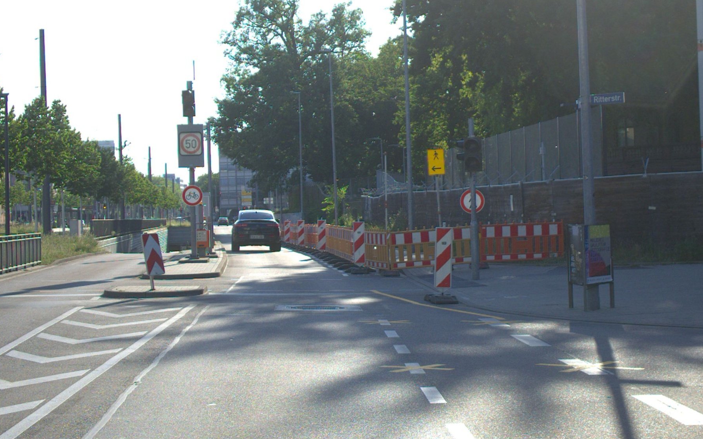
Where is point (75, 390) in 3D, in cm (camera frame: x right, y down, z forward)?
(-237, 146, 1155)

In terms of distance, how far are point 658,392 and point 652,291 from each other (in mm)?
13131

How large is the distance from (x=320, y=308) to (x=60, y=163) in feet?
110

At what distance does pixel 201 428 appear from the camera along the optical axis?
9563 mm

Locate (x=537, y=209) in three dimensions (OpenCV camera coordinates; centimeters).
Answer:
(484, -27, 3502)

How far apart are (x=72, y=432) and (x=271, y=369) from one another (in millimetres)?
3898

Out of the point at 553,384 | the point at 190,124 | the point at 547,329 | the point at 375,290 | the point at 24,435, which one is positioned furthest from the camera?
the point at 190,124

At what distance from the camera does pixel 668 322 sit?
18158 millimetres

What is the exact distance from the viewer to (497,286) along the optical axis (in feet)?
89.1

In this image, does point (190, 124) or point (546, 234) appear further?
point (190, 124)

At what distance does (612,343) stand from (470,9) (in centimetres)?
3832

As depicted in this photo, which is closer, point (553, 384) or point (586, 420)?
point (586, 420)

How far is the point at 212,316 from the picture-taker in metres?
20.1

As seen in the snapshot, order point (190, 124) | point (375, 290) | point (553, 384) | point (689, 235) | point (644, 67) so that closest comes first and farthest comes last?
point (553, 384) < point (375, 290) < point (689, 235) < point (190, 124) < point (644, 67)

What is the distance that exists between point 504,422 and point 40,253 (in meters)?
29.9

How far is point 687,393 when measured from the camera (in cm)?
1088

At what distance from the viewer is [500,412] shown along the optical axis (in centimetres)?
1008

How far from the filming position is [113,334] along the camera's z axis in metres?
17.0

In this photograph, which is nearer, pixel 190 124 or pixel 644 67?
pixel 190 124

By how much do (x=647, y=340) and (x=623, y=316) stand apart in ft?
10.3

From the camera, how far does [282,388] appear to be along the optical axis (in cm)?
1165

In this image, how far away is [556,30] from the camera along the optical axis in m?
52.5

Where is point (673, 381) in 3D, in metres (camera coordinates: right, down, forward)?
(2.83, 1.41, 11.80)
